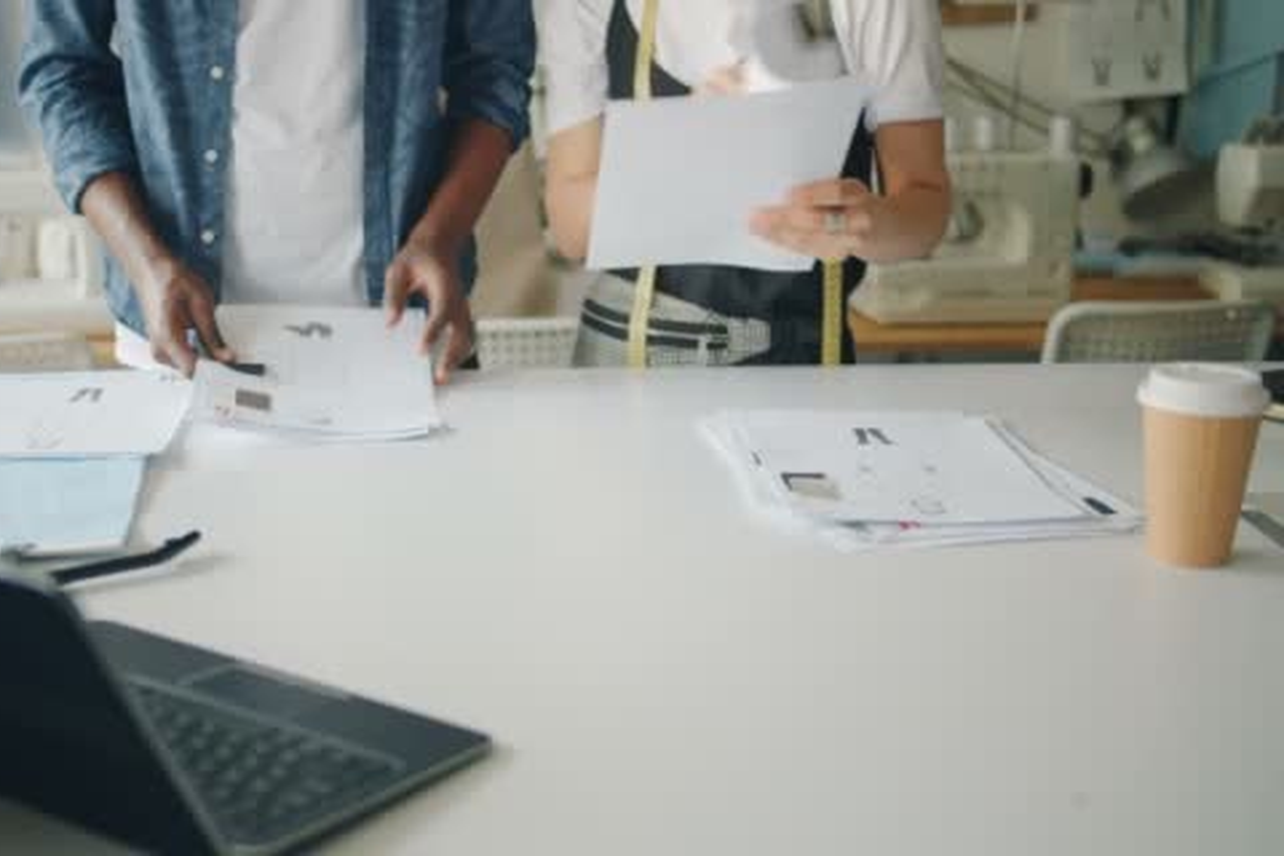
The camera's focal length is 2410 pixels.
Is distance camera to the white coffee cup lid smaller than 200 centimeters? Yes
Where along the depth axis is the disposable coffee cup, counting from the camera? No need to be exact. About 164 centimeters
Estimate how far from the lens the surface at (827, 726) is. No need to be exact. About 140 centimeters
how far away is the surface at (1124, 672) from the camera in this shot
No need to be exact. About 147 centimeters
